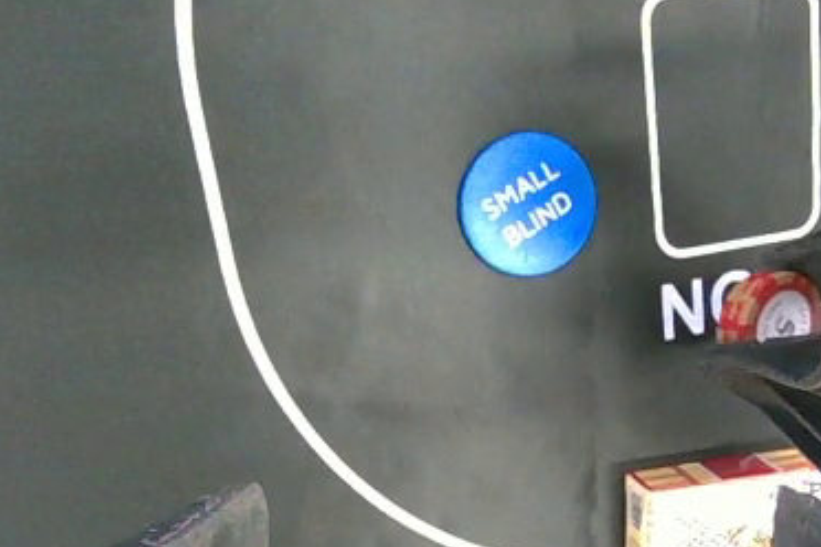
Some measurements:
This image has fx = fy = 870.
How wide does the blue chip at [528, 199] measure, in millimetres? I'd say 49 millimetres.
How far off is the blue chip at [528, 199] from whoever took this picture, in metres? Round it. 0.30 metres or so.
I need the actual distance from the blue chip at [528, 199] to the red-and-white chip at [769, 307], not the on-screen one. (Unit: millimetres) Looks like 92 millimetres.
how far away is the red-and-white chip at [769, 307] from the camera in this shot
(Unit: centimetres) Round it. About 30 centimetres.
